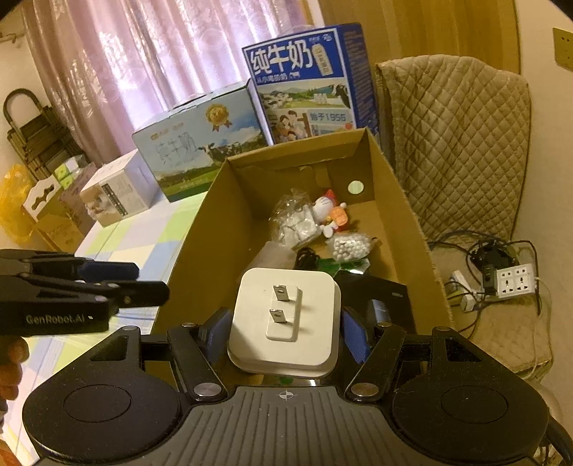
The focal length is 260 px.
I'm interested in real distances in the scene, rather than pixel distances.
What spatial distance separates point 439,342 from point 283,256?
28.8 centimetres

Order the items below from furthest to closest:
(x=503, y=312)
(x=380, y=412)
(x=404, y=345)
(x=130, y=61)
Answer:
1. (x=130, y=61)
2. (x=503, y=312)
3. (x=404, y=345)
4. (x=380, y=412)

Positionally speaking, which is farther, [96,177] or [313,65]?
[96,177]

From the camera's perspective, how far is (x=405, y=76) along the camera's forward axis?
42.1 centimetres

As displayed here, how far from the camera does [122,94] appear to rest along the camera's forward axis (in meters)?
1.237

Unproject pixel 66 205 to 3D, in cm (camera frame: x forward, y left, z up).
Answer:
(98.6, 108.6, 21.0)

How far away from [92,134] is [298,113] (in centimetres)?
178.2

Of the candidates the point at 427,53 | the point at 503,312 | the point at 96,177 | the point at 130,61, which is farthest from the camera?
the point at 130,61

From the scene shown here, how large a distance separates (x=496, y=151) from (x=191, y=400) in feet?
2.432

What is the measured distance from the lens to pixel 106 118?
1344 mm

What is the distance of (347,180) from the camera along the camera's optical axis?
398 millimetres

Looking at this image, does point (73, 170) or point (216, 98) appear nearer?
point (216, 98)

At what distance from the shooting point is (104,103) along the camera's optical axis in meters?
1.263

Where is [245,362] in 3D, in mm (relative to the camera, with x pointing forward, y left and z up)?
(116, 19, -53)

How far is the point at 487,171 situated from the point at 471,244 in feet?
0.764

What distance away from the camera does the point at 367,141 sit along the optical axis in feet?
1.132

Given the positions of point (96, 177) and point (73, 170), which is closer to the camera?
point (96, 177)

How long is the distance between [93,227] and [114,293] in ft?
2.414

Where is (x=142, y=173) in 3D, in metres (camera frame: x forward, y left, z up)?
(0.626, 0.383, 0.199)

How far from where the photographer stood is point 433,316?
6.57 inches

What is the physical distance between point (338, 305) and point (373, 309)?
0.340ft

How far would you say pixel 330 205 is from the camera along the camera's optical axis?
378 mm

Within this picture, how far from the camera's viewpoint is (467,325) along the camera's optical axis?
0.527 metres
